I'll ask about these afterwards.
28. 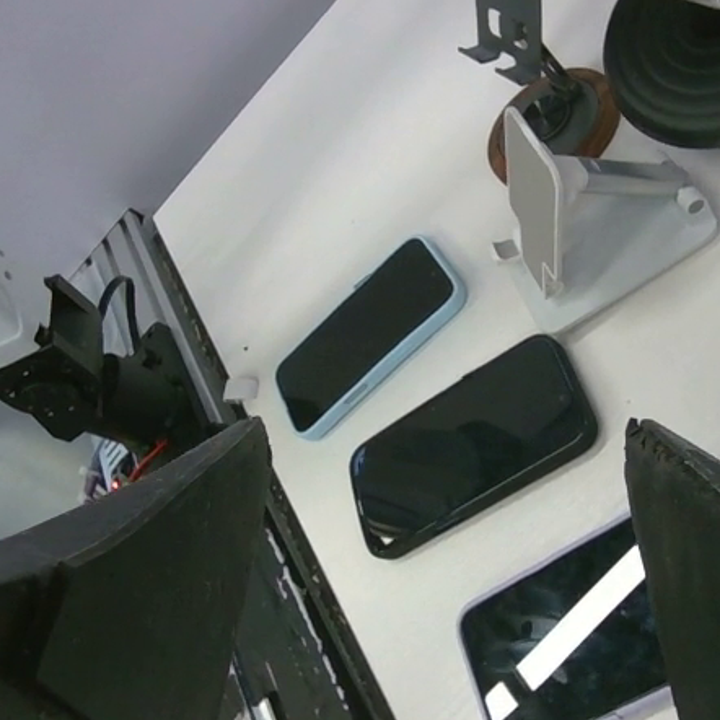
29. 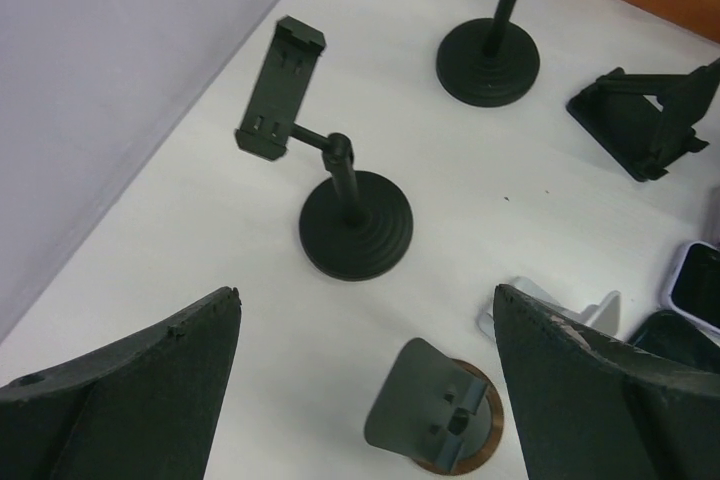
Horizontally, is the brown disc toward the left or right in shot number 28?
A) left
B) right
B
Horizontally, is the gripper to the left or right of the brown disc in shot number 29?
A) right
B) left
B
